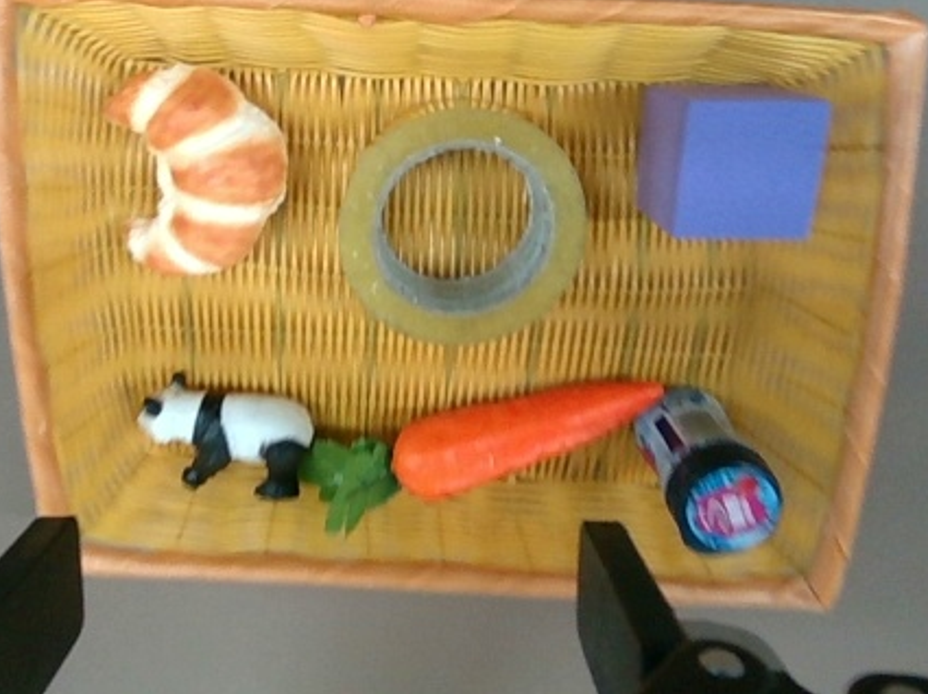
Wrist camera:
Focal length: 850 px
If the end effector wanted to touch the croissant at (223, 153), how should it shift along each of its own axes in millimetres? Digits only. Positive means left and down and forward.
[60, -87, 218]
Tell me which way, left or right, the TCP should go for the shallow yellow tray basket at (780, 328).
right
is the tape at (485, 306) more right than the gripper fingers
yes
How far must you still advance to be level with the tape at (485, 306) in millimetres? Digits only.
233
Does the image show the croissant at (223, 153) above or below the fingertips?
above
